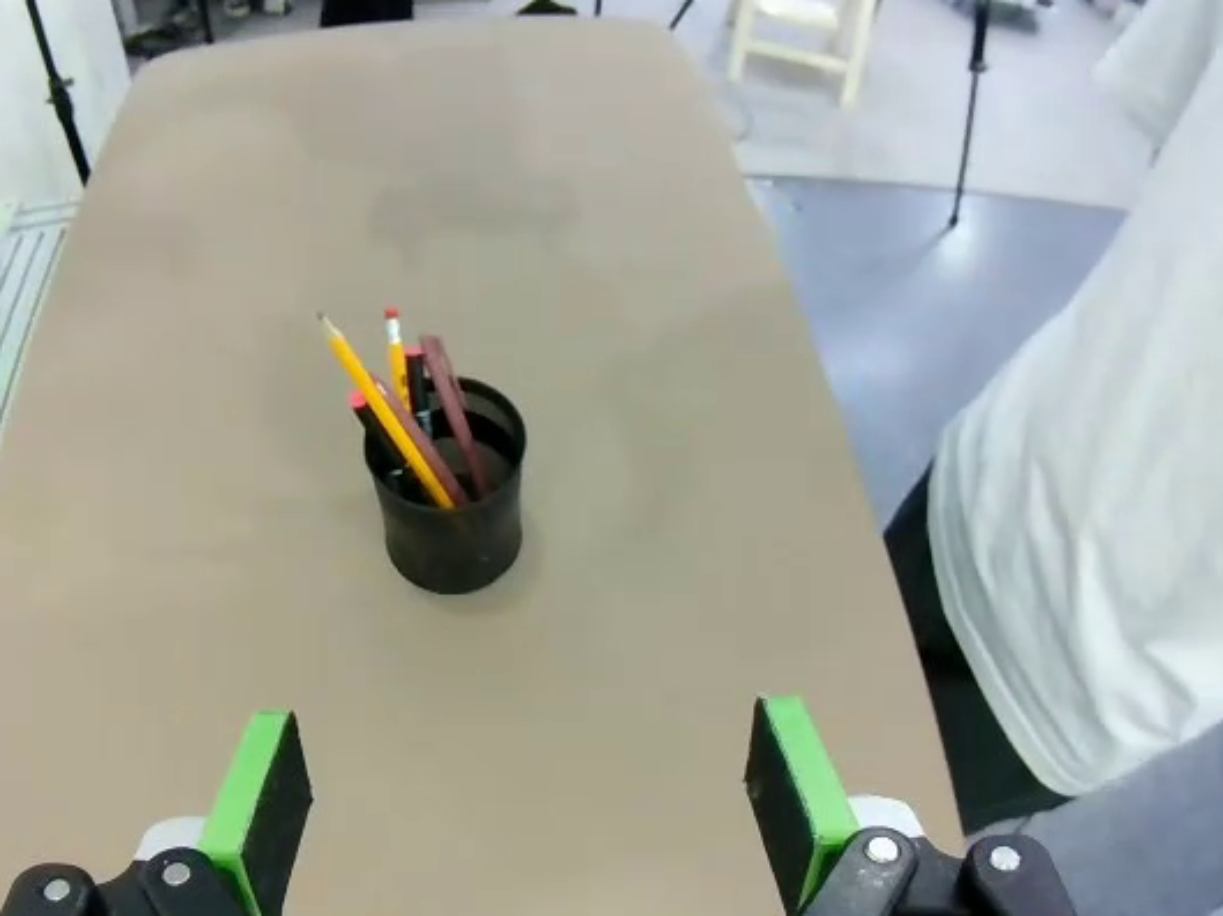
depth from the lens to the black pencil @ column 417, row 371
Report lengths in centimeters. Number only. 42.6
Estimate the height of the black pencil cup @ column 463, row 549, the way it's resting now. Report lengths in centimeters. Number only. 9.7
